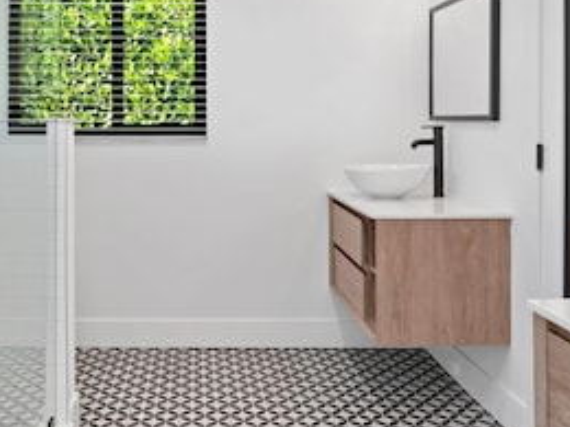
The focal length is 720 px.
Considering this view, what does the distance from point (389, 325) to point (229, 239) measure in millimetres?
1247

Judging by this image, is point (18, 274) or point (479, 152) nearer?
point (18, 274)

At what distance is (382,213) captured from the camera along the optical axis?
3079 mm

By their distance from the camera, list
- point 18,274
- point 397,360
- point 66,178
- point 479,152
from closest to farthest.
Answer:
point 18,274 → point 66,178 → point 479,152 → point 397,360

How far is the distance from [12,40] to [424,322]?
1951mm

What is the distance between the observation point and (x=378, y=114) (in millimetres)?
4015

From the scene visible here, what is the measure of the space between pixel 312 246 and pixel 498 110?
1.37m

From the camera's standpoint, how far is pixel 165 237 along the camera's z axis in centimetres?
400

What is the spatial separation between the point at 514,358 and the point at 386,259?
618mm

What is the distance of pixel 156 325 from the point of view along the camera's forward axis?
4019 millimetres

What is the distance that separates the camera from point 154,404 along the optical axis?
3.22 m

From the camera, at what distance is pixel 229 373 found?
12.0ft

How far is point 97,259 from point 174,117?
902 millimetres

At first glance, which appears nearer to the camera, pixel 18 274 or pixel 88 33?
pixel 18 274

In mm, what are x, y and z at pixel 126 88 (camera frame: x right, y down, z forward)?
(-887, -696, 3866)

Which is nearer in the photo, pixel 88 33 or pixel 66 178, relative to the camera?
pixel 66 178

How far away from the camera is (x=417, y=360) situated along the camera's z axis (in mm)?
3927

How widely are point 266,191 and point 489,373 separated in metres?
1.45

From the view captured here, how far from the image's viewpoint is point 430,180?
3846 millimetres

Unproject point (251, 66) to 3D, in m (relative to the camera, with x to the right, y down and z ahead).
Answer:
(-0.19, -0.82, 3.91)

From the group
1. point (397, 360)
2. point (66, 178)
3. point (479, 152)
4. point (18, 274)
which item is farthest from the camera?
point (397, 360)

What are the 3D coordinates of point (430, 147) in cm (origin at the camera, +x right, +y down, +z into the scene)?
(76, -36, 390)

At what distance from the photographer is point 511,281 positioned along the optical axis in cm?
307
